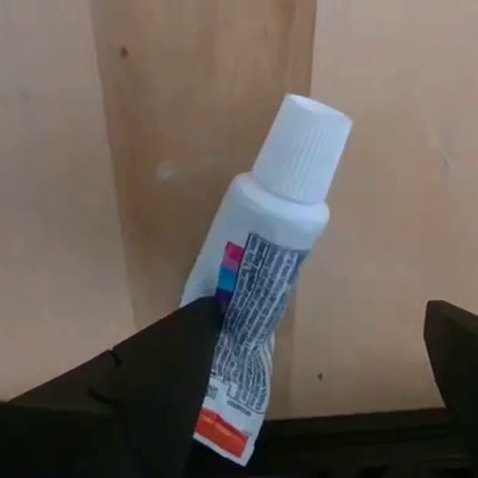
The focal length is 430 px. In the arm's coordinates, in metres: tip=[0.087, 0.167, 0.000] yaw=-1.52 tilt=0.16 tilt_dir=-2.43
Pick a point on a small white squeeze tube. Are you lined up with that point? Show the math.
Small white squeeze tube: at (266, 267)
Going straight down, the gripper lands at: (319, 285)
Error right in the image: about -0.016 m
Error up in the image: about 0.019 m
Image right, in the arm's axes = (cos(yaw), sin(yaw)) = (cos(-1.52), sin(-1.52)) = (0.051, -0.999)
Image up, in the arm's axes = (-sin(yaw), cos(yaw)) = (0.999, 0.051)
Move = error right * image right + error up * image up = -0.016 * (0.051, -0.999) + 0.019 * (0.999, 0.051) = (0.018, 0.017) m
Goal = tip + move = (0.087, 0.167) + (0.018, 0.017) = (0.105, 0.184) m
Distance to move = sqrt(0.018^2 + 0.017^2) = 0.025 m
Lined up (within 0.02 m)? 0.025 >= 0.02, so no
